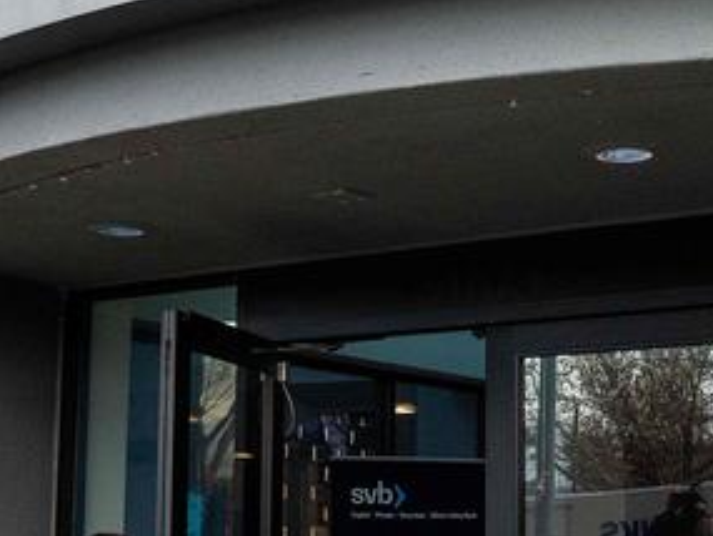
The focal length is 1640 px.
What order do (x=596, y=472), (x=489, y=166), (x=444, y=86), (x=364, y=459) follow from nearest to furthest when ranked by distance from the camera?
(x=444, y=86)
(x=489, y=166)
(x=596, y=472)
(x=364, y=459)

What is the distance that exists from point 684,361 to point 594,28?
2.28 meters

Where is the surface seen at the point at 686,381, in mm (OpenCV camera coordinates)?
(1192, 412, 6025)

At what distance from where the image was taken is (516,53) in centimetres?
409

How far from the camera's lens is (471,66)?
413cm

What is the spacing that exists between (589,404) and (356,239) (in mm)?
1080

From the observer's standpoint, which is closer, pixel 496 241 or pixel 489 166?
pixel 489 166

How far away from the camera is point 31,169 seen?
16.7 ft

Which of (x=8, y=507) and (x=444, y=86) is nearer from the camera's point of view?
(x=444, y=86)

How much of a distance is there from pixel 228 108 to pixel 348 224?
1.63 meters

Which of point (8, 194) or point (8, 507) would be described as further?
point (8, 507)

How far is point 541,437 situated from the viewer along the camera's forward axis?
20.6 ft

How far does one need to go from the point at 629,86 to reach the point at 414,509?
166 inches

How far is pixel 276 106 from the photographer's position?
14.4ft

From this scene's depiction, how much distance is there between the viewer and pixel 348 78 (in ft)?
14.0

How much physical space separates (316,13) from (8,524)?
348 centimetres

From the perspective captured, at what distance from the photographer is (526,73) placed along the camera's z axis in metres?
4.08

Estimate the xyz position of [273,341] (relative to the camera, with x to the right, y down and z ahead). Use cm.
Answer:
(-35, 31, 684)

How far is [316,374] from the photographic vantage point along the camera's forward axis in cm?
775

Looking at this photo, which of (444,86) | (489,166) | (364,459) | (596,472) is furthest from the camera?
(364,459)

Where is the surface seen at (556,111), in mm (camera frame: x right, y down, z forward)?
(530, -416, 4404)

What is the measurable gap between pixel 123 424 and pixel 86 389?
0.84 ft

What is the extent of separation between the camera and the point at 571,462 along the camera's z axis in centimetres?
627
